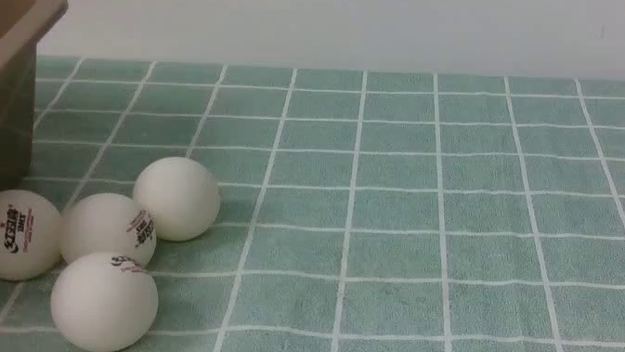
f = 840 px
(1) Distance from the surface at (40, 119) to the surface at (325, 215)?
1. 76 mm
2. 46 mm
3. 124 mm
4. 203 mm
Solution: 4.
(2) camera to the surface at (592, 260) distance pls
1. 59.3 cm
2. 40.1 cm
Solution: 2.
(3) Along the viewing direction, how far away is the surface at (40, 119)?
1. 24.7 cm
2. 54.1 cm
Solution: 2.
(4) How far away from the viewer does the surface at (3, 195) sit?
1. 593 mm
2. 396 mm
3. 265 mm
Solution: 2.
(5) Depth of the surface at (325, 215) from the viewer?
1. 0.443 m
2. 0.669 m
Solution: 1.
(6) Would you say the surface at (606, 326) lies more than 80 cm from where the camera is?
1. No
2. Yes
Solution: 1.
